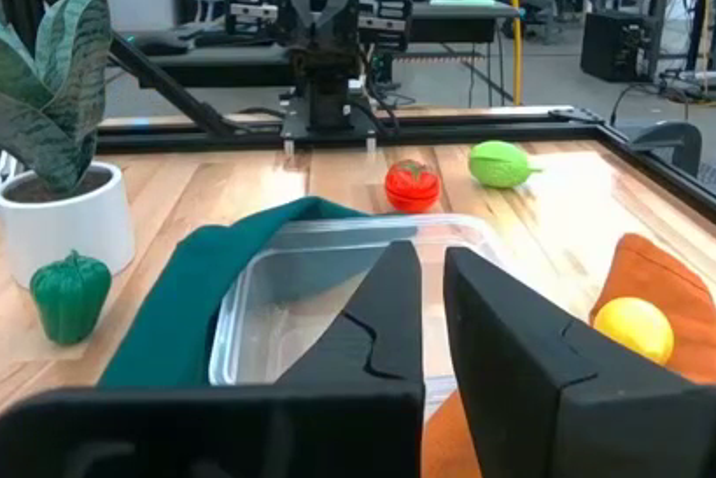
Q: Which of the yellow lemon at (631,319) and the teal cloth at (160,359) is closer to the fingertips of the robot arm? Reply in plain English.
A: The teal cloth.
Q: Robot self-check: advance 17 centimeters in gripper direction; still short of the orange cloth at (650,275)? Reply YES or NO.
A: YES
Q: What left-right shift would put the TCP in line with the orange cloth at (650,275) (centimeters)? Reply in plain English.
A: I'd say 18.6 centimeters to the right.
Q: What vertical jog, in the gripper frame, puts the fingertips in line with the orange cloth at (650,275) (centimeters)? Reply in plain English.
A: Looks like 14.9 centimeters down.
